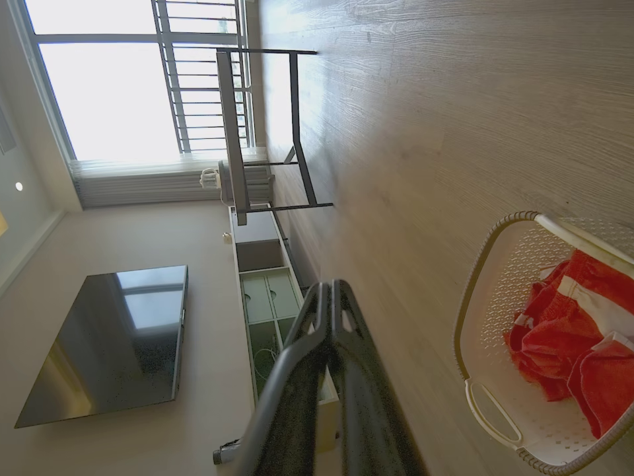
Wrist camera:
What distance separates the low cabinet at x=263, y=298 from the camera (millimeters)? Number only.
1832

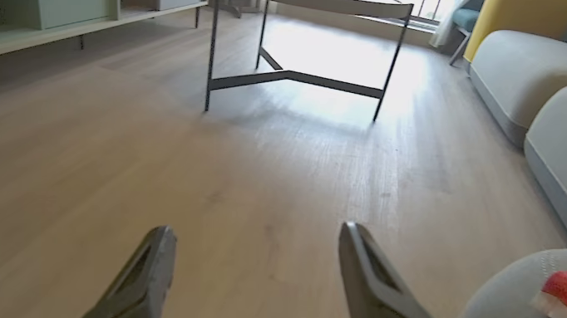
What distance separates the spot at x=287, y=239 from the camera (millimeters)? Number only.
928

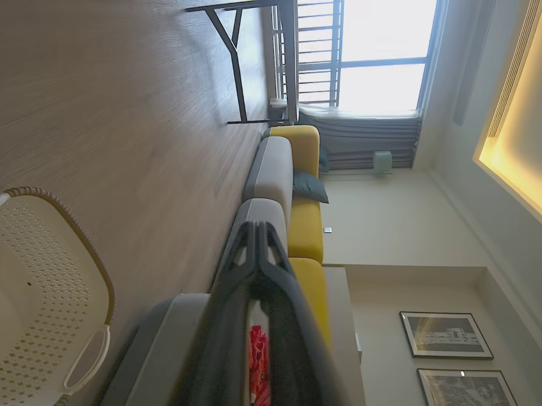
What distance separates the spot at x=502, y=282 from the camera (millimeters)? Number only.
2408

